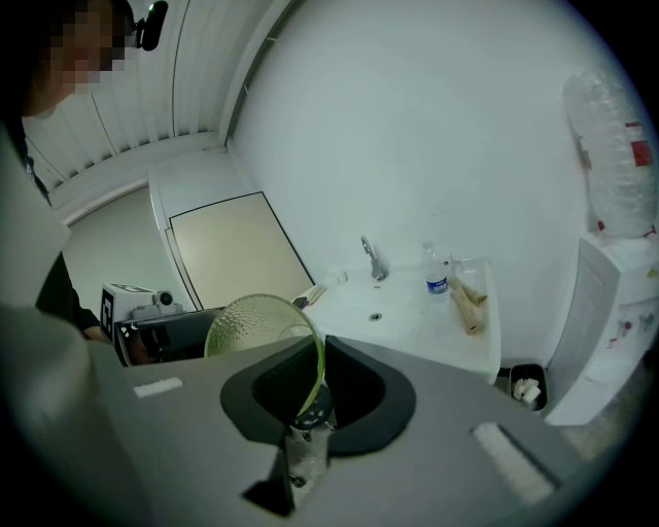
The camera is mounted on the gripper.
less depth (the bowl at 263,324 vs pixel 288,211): The bowl at 263,324
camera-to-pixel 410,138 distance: 48.8 centimeters
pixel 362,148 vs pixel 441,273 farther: Pixel 362,148
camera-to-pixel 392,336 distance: 58.5 centimeters
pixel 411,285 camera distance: 66.4 centimeters
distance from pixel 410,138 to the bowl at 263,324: 76.9 centimeters
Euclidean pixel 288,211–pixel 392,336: 118.1 centimeters
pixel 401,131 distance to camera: 49.6 centimeters
